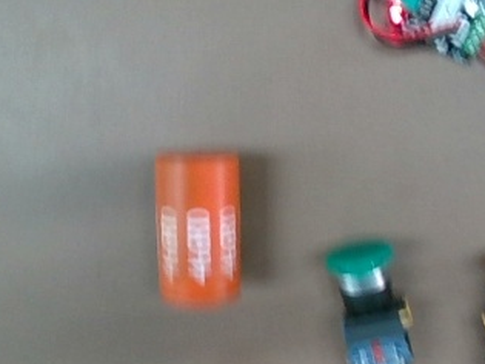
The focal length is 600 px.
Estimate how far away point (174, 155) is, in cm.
34.6
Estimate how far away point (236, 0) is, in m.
0.32
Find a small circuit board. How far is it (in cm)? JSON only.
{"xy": [459, 11], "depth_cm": 30.0}
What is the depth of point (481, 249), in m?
0.34
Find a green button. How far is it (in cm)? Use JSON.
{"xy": [362, 258], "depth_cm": 32.2}
